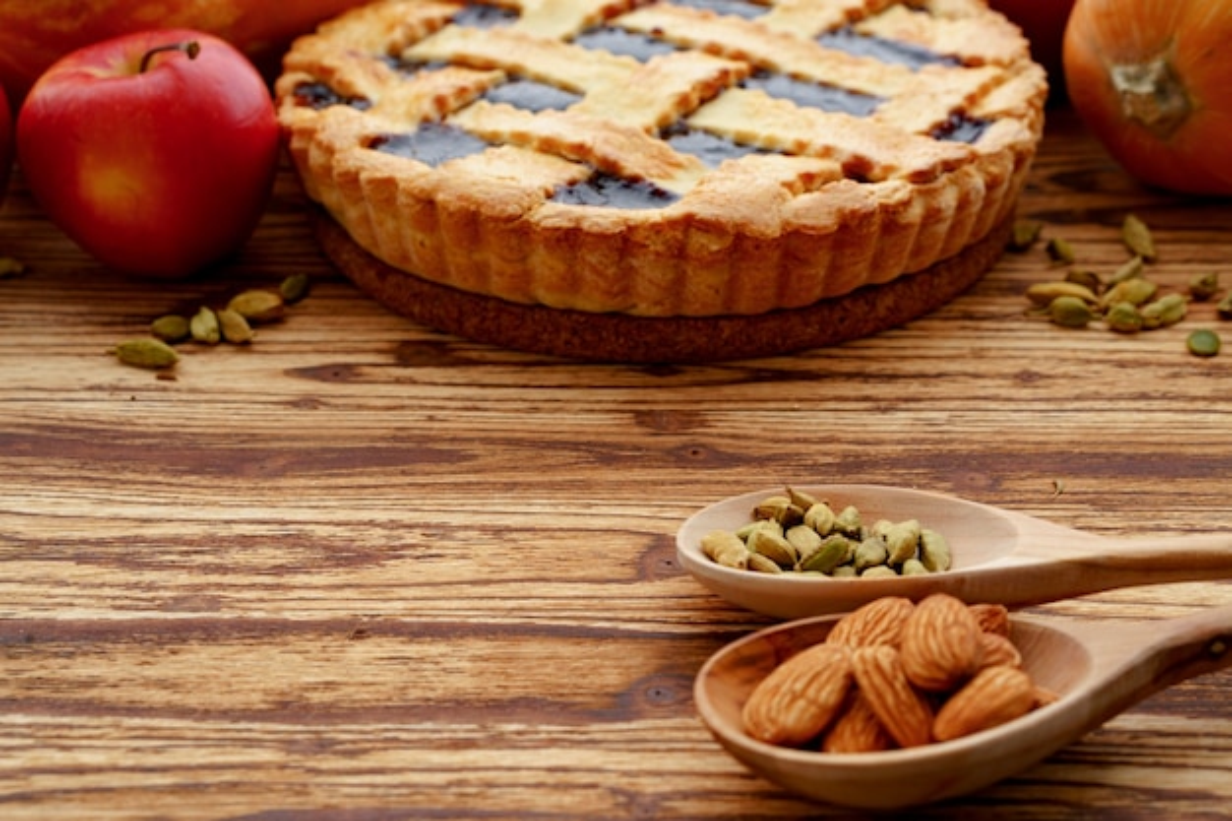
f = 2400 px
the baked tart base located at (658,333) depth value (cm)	68.0
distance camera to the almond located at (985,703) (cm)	51.2
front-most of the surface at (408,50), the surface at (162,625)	surface at (162,625)
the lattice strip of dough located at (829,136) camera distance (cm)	69.8
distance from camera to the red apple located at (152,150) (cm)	69.6
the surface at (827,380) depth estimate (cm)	67.7
